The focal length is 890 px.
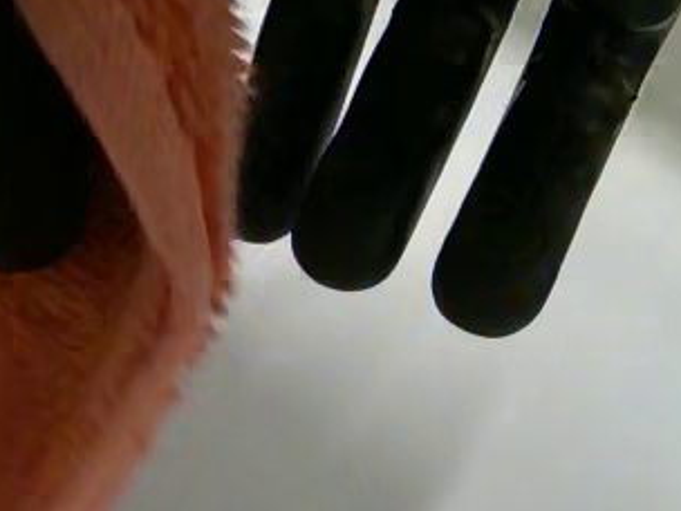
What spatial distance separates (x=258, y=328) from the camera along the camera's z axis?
0.705 feet

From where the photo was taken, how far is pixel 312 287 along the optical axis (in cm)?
23.8

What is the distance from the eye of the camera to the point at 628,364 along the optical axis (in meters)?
0.291

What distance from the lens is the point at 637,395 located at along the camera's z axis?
0.279 m

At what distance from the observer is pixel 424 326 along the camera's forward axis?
0.251 metres

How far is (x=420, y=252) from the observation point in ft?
0.921

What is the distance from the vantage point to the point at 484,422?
0.230m

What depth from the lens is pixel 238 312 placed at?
8.48 inches

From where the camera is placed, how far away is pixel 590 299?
31.4 cm
